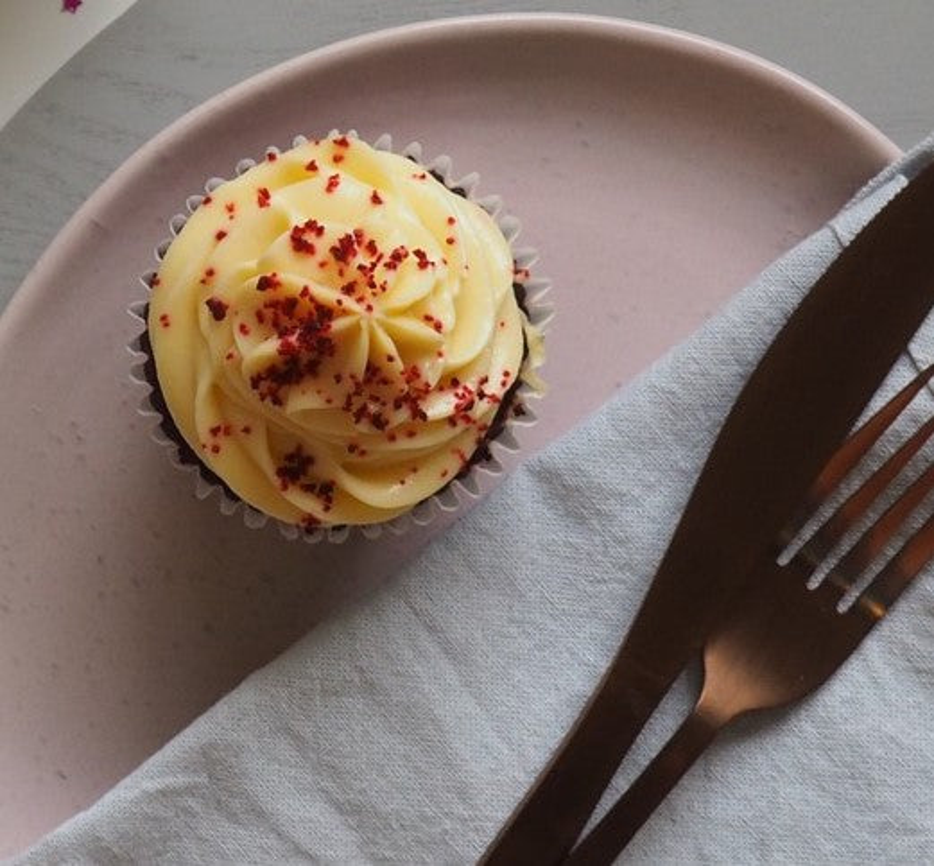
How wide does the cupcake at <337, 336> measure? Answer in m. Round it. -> 0.06 m
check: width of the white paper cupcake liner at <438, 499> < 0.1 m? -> yes
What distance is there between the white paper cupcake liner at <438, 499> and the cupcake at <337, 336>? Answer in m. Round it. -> 0.04 m
